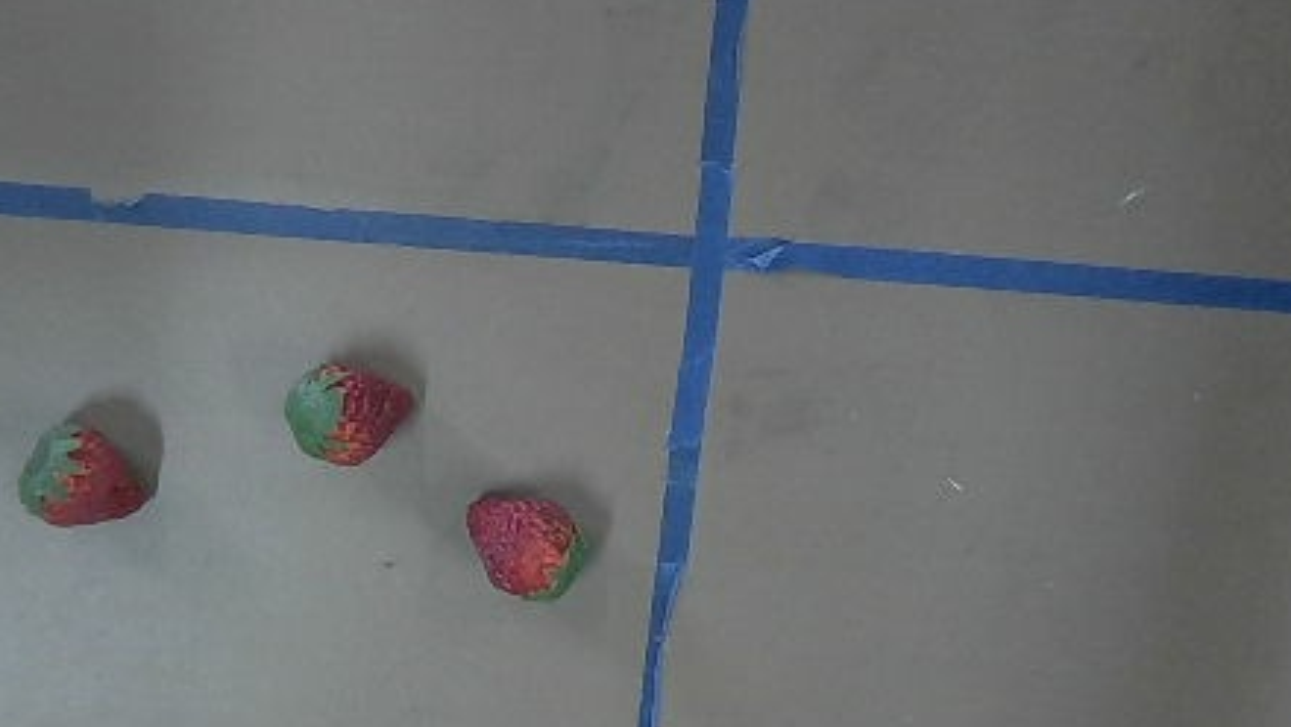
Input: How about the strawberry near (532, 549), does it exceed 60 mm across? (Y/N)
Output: N
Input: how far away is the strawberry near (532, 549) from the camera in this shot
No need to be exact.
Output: ~16 in
